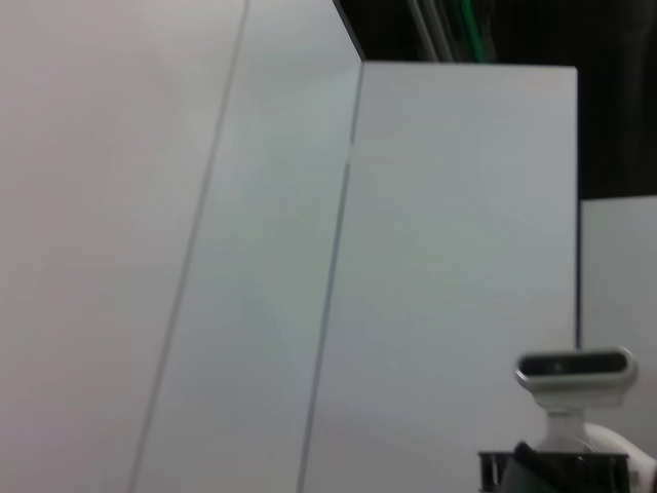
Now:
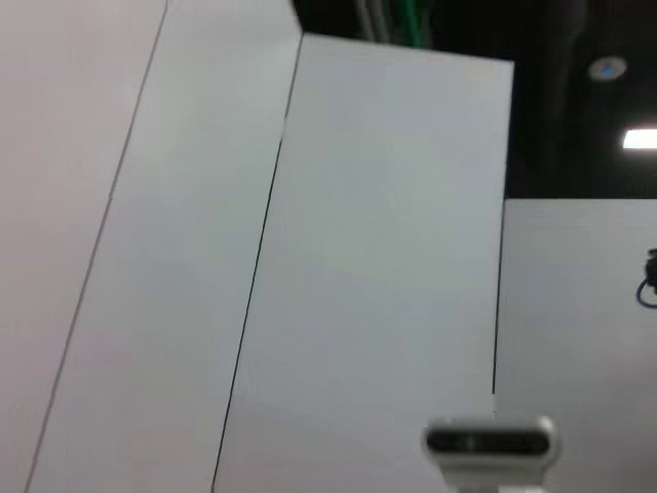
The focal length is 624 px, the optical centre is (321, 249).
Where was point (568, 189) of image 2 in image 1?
[650, 187]
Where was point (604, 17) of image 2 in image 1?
out of view
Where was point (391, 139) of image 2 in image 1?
[456, 152]
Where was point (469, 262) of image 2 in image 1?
[542, 270]
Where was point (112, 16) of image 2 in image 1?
[190, 63]
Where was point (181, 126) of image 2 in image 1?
[255, 156]
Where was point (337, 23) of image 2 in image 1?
[399, 37]
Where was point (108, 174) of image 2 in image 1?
[192, 205]
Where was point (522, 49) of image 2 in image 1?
[591, 48]
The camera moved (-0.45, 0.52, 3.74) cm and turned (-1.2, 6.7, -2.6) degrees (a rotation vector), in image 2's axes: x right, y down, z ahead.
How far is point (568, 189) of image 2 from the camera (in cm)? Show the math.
Same point in image 1: (650, 187)
Lens distortion: small
Without the rotation = (650, 187) rotated by (1.2, -6.7, 2.6) degrees = (565, 190)
Parallax in x = 565 - 568 = -3 px, too small to triangulate
Depth by eye ~ 337.0 cm
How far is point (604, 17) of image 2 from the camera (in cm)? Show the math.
Same point in image 1: out of view, so can't triangulate
Depth by eye ~ 313.6 cm
